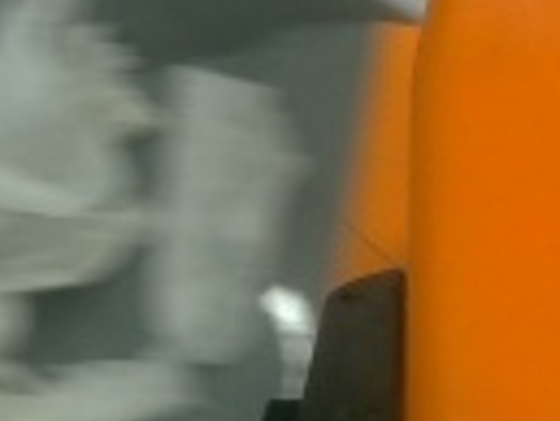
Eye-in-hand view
estimated depth of the point at <314, 158> - 17.9 cm.
sensor-to-point at <505, 136> distance - 8.9 cm.
est. distance the point at <314, 158> to the point at <505, 136> - 9.2 cm.
deeper object, the point at <306, 10> vs the point at <379, 371> - The point at <306, 10>.
